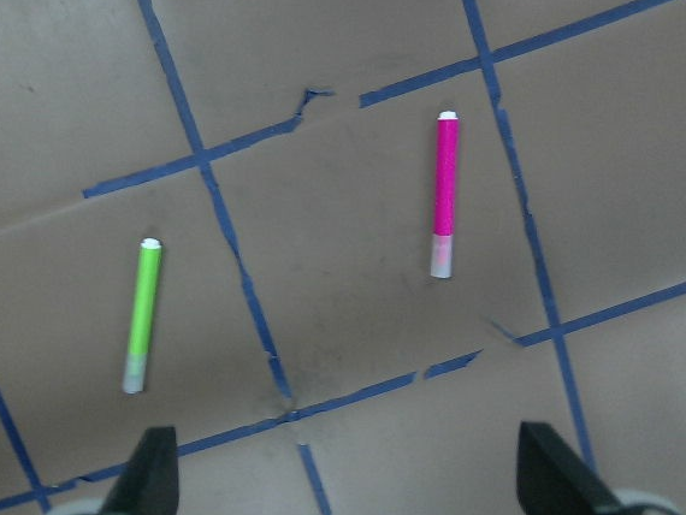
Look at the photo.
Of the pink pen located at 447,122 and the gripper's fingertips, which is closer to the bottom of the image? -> The gripper's fingertips are closer to the bottom edge than the pink pen located at 447,122.
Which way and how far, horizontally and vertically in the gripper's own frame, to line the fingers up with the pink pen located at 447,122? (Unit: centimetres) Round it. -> You'd move 10 cm to the right and 12 cm up.
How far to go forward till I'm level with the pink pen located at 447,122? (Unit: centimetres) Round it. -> Looks like 29 cm.
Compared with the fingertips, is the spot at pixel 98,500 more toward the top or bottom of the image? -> The spot at pixel 98,500 is closer to the bottom edge than the fingertips.
